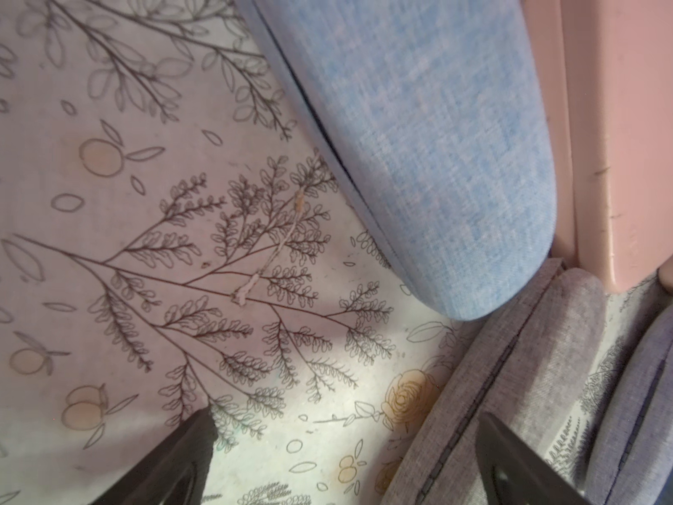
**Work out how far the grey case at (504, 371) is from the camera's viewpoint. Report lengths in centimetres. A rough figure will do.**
11 centimetres from the camera.

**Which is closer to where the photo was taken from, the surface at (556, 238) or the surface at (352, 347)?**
It's the surface at (352, 347).

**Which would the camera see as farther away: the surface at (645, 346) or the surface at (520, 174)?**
The surface at (645, 346) is further away.

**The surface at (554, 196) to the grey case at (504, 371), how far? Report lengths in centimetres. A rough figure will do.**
It's about 7 centimetres.

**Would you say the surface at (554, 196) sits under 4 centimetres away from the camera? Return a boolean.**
False

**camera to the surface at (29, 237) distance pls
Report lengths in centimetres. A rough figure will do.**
8 centimetres from the camera.

